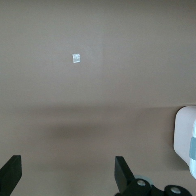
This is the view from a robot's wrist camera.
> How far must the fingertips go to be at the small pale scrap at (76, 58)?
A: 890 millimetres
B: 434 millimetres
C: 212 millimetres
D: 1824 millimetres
B
